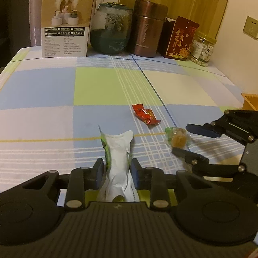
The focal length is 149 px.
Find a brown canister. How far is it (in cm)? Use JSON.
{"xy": [148, 29], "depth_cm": 38.9}
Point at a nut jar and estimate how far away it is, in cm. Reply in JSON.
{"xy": [201, 50], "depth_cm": 47.8}
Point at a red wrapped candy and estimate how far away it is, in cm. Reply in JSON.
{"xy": [146, 116], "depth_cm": 23.9}
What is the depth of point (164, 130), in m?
0.243
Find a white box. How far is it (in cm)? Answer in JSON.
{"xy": [66, 27], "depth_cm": 31.1}
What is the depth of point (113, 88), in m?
0.300
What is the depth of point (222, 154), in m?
0.222
